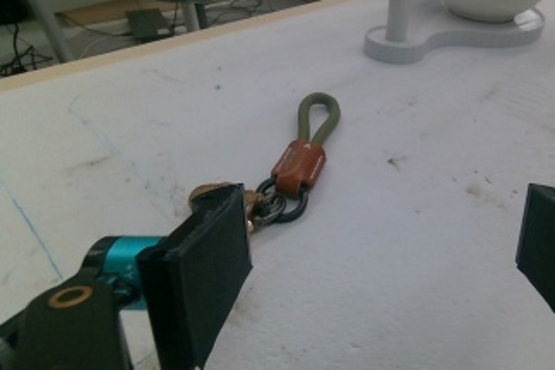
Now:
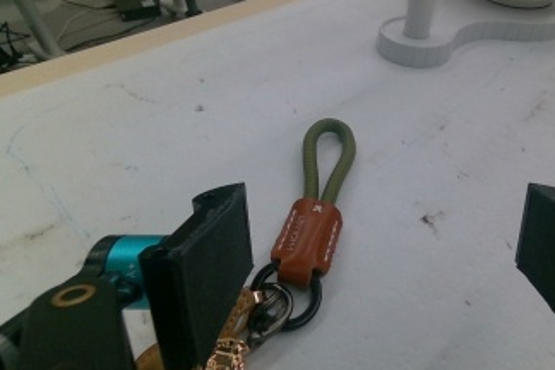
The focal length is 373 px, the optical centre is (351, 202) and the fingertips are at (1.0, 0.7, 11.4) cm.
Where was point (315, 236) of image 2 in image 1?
[304, 162]
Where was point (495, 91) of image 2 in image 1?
[458, 81]
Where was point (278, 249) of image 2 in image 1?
[276, 170]
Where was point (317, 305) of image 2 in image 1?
[303, 207]
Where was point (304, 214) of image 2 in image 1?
[296, 149]
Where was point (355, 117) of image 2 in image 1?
[341, 95]
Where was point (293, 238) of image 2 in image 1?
[288, 163]
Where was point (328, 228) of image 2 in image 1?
[314, 159]
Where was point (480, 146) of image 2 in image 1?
[440, 117]
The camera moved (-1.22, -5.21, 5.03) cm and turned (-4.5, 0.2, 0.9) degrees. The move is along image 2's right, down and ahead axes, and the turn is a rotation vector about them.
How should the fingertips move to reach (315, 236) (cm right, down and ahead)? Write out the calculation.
Match in image 1: (304, 162)
Lens distortion: small
Without the rotation = (304, 162) rotated by (4.5, -0.2, -0.9) degrees = (301, 133)
Parallax in y = 133 − 236 = -103 px
Pixels from centre = 133 − 202 = -69 px
Depth = (focal length × move down − pixels from centre × move ahead) ÷ parallax = (373 × (-5.21) − (-69) × 5.03) ÷ (-103) = (-1943.33 − (-347.07)) ÷ (-103) = -1596.26 ÷ (-103) = 15.5 cm
Right of the camera = (x − centre x) × depth ÷ focal length = (315 − 351) × 15.5 ÷ 373 = -1.5 cm
Down from the camera = (y − centre y) × depth ÷ focal length = (236 − 202) × 15.5 ÷ 373 = 1.4 cm
Offset = (right, down, depth) − fingertips = (-1.5, 1.4, 15.5) − (1.0, 0.7, 11.4) = (-2.5, 0.7, 4.1) cm
If I closed now, would that point be between the fingertips? no
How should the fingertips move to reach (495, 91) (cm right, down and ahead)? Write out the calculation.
Match in image 1: (458, 81)
Lens distortion: small
Without the rotation = (458, 81) rotated by (4.5, -0.2, -0.9) degrees = (458, 46)
Parallax in y = 46 − 91 = -45 px
Pixels from centre = 46 − 202 = -156 px
Depth = (focal length × move down − pixels from centre × move ahead) ÷ parallax = (373 × (-5.21) − (-156) × 5.03) ÷ (-45) = (-1943.33 − (-784.68)) ÷ (-45) = -1158.65 ÷ (-45) = 25.7 cm
Right of the camera = (x − centre x) × depth ÷ focal length = (495 − 351) × 25.7 ÷ 373 = 9.9 cm
Down from the camera = (y − centre y) × depth ÷ focal length = (91 − 202) × 25.7 ÷ 373 = -7.6 cm
Offset = (right, down, depth) − fingertips = (9.9, -7.6, 25.7) − (1.0, 0.7, 11.4) = (8.9, -8.3, 14.3) cm
If I closed now, would that point be between the fingertips? no
